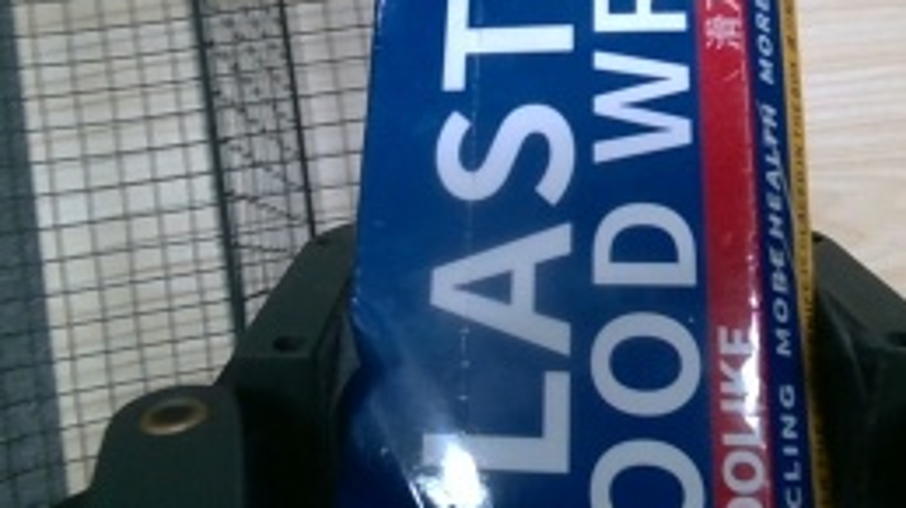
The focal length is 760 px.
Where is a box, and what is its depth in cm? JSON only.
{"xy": [578, 499], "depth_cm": 7.4}
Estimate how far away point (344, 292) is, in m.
0.086
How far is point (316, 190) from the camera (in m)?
0.339
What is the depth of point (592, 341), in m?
0.078
